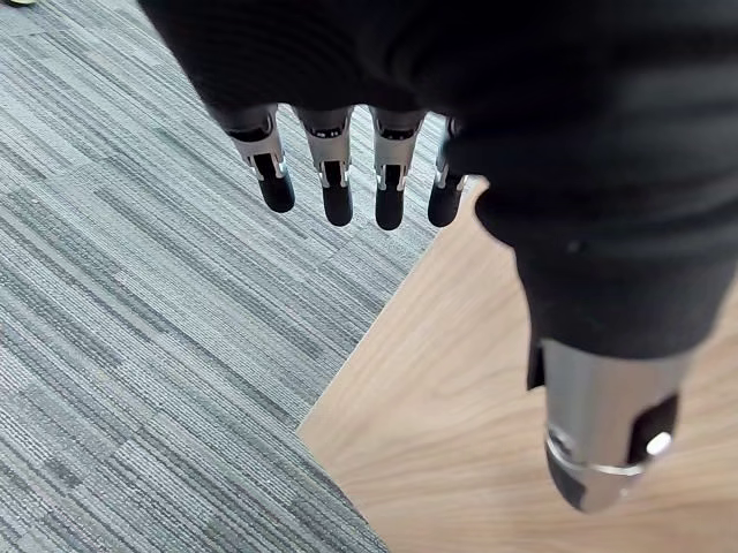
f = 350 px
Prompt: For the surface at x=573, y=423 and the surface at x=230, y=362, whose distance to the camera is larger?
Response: The surface at x=230, y=362.

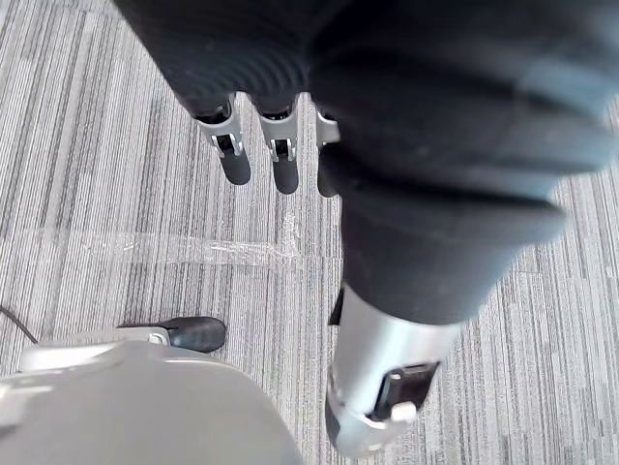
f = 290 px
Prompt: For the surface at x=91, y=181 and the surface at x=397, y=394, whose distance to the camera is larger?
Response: The surface at x=91, y=181.

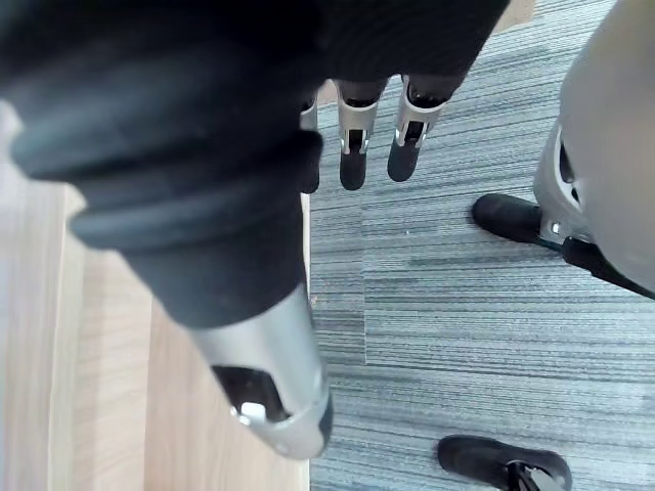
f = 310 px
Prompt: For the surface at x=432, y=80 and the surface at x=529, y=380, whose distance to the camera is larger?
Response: The surface at x=529, y=380.

